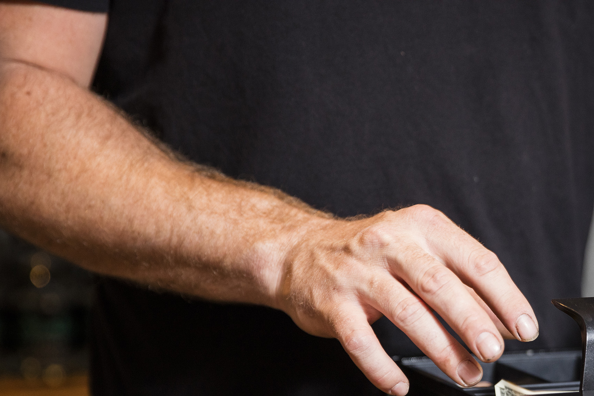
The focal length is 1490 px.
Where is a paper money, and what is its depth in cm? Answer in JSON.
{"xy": [514, 392], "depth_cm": 108.4}
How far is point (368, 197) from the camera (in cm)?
145.4
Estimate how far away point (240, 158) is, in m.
1.427
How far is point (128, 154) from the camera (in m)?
1.292
